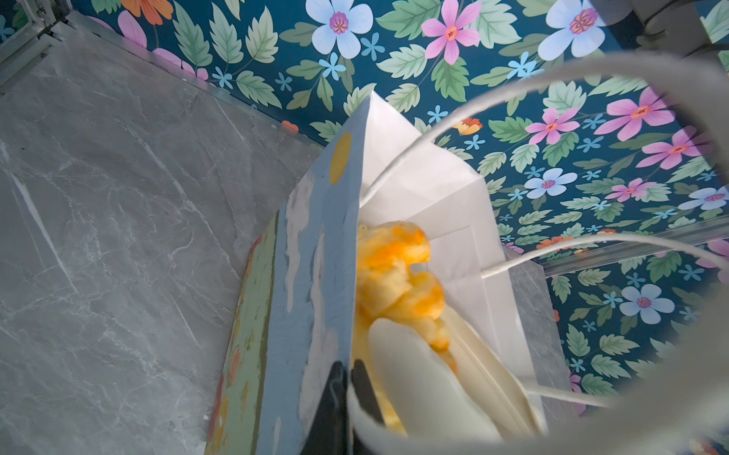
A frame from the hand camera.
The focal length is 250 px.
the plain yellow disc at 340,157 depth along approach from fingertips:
84 millimetres
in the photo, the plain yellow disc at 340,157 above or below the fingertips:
above
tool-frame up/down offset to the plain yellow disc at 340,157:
up 58 millimetres
